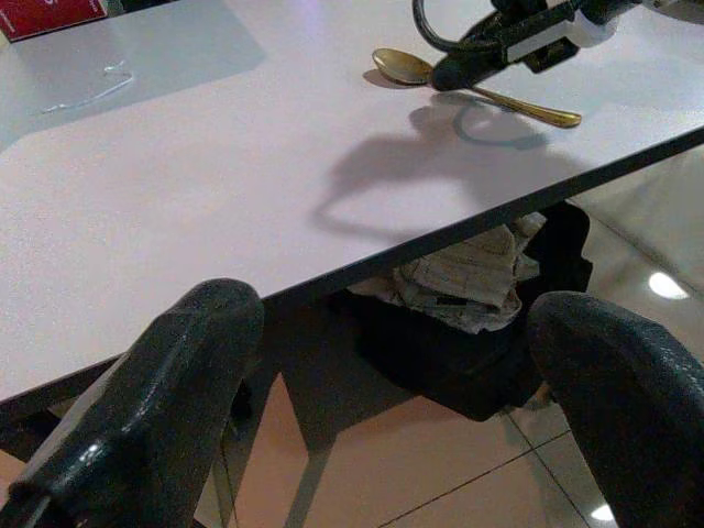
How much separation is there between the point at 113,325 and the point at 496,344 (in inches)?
27.78

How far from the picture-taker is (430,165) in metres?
0.286

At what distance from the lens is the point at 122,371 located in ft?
0.212

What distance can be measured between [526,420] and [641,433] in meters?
0.871

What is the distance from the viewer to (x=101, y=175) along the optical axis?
333 millimetres

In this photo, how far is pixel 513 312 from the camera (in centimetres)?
82.1

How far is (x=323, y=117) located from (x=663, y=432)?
0.324 metres

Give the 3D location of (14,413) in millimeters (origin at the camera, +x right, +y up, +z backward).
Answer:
(-159, -69, -206)

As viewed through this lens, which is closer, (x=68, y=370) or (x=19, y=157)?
(x=68, y=370)

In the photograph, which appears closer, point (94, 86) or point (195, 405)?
point (195, 405)

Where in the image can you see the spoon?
(400, 67)

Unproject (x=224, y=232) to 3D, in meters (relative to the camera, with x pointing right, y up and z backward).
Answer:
(-0.078, 0.019, -0.264)

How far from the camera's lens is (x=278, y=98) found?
15.08 inches

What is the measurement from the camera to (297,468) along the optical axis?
845 millimetres

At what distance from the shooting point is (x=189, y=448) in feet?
0.229

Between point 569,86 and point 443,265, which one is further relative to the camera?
point 443,265

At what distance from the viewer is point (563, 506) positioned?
750 millimetres

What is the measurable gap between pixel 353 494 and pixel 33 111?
2.437 ft
